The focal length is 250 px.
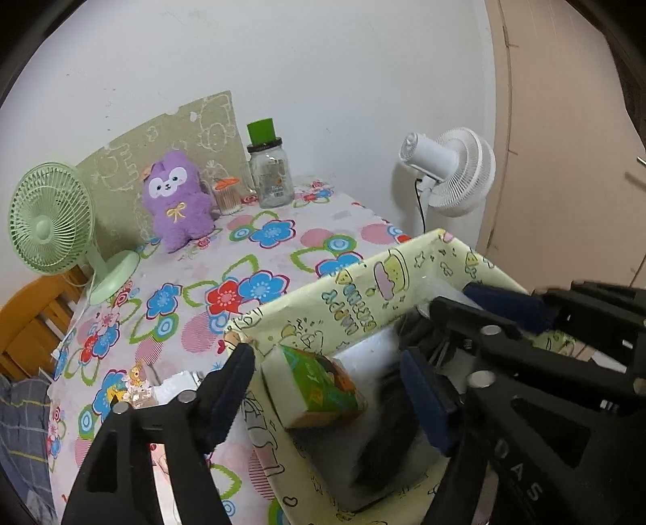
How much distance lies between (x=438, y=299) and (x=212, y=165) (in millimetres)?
590

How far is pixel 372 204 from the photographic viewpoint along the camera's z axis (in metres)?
0.793

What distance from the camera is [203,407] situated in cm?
6.7

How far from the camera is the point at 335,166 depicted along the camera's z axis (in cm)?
65.7

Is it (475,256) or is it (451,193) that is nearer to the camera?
(475,256)

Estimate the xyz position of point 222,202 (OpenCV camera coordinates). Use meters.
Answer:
(-0.230, -0.176, 0.500)

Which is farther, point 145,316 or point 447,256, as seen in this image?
point 145,316

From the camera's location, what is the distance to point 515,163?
2.464 ft

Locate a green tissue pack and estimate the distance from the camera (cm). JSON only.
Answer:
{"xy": [323, 392], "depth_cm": 14.7}

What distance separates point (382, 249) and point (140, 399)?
361 millimetres

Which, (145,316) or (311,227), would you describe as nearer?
(145,316)

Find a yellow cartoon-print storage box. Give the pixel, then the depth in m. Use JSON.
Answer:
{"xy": [363, 291], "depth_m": 0.189}

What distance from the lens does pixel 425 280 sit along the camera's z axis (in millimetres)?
217

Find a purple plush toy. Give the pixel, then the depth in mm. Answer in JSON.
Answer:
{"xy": [175, 202], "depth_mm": 411}

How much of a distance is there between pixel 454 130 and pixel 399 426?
0.785m

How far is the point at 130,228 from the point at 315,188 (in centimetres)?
48.8

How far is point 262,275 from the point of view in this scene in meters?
0.344

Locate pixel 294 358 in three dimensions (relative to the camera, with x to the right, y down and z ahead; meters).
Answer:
(-0.021, 0.050, 0.157)

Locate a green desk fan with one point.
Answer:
(52, 222)

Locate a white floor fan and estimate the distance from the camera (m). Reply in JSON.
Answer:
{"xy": [448, 174], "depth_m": 0.595}

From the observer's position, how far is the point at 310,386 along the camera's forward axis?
0.472 feet

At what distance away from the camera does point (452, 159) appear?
569mm
